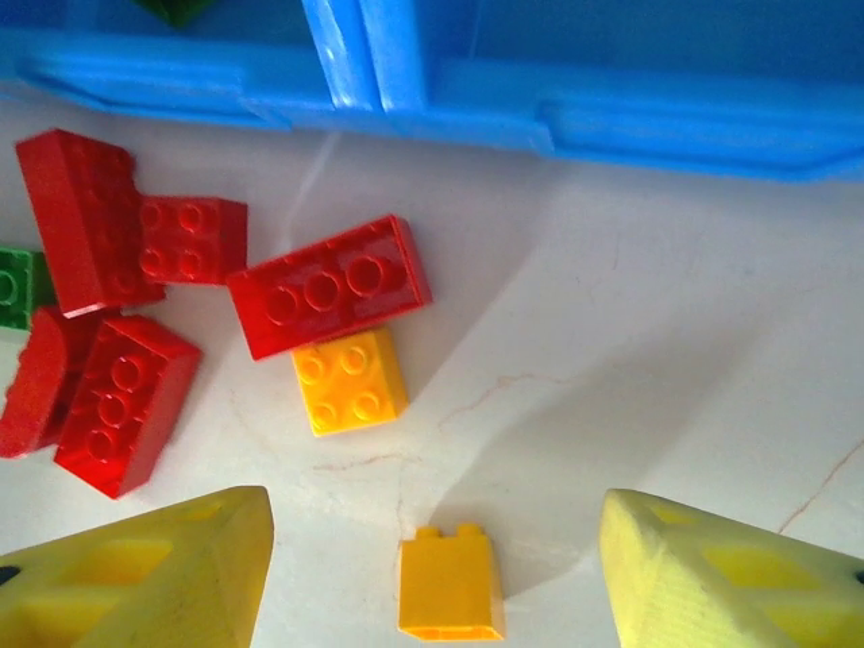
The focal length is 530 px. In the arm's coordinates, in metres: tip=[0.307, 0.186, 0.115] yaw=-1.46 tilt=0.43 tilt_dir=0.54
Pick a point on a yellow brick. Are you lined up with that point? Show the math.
Yellow brick: pixel (348, 377)
Going straight down, the gripper lands at: (487, 396)
Gap right in the image ≈ -0.045 m
Gap up in the image ≈ 0.008 m
Image right, in the arm's axes = (cos(yaw), sin(yaw)) = (cos(-1.46), sin(-1.46)) = (0.111, -0.994)
Image up, in the arm's axes = (-sin(yaw), cos(yaw)) = (0.994, 0.111)
Move = gap right × image right + gap up × image up = -0.045 × (0.111, -0.994) + 0.008 × (0.994, 0.111) = (0.003, 0.046) m
Target = tip + move = (0.307, 0.186) + (0.003, 0.046) = (0.310, 0.232) m
Length of the move = √(0.003² + 0.046²) = 0.046 m
Lined up (within 0.02 m)? 0.046 ≥ 0.02, so no
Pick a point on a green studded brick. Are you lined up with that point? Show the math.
Green studded brick: pixel (24, 280)
Going straight down, the gripper lands at: (487, 396)
Gap right in the image ≈ -0.178 m
Gap up in the image ≈ 0.041 m
Image right, in the arm's axes = (cos(yaw), sin(yaw)) = (cos(-1.46), sin(-1.46)) = (0.111, -0.994)
Image up, in the arm's axes = (-sin(yaw), cos(yaw)) = (0.994, 0.111)
Move = gap right × image right + gap up × image up = -0.178 × (0.111, -0.994) + 0.041 × (0.994, 0.111) = (0.021, 0.181) m
Target = tip + move = (0.307, 0.186) + (0.021, 0.181) = (0.328, 0.367) m
Length of the move = √(0.021² + 0.181²) = 0.182 m
Lined up (within 0.02 m)? 0.182 ≥ 0.02, so no
